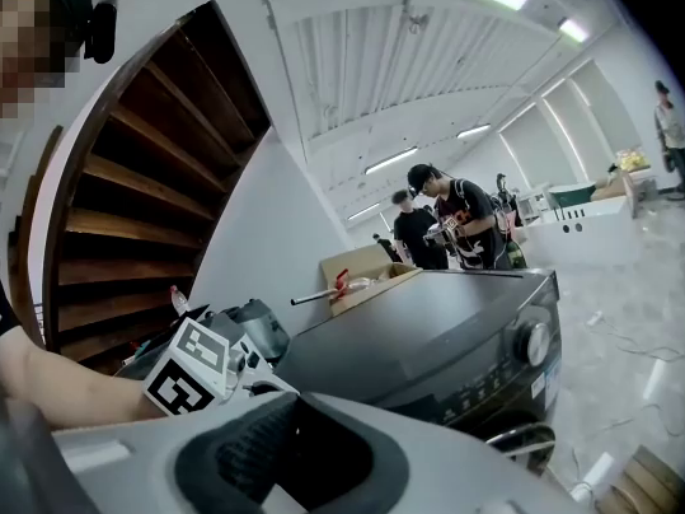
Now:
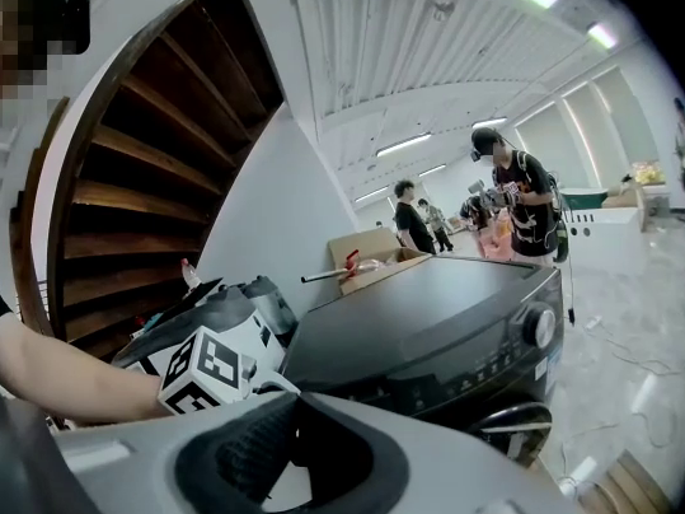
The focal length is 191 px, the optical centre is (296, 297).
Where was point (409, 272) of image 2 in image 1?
[401, 288]
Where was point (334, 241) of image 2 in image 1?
[326, 260]
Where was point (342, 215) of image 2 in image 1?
[333, 235]
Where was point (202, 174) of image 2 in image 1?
[193, 201]
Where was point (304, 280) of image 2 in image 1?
[294, 302]
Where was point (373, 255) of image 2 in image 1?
[363, 273]
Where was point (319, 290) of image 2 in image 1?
[313, 311]
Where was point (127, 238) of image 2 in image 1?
[121, 265]
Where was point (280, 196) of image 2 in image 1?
[270, 219]
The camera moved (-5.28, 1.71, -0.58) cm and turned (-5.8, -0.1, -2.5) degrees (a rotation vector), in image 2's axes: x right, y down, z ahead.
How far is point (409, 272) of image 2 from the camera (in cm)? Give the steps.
Match in image 1: (401, 288)
Lens distortion: too large to triangulate
Depth by eye ≈ 64.6 cm
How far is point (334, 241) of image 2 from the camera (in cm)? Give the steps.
Match in image 1: (326, 260)
Lens distortion: small
Corrected for the turn = (326, 260) rotated by (5.8, 0.1, 2.5) degrees = (329, 241)
Parallax in x = 329 − 334 = -5 px, too small to triangulate
Depth by eye ≈ 161.5 cm
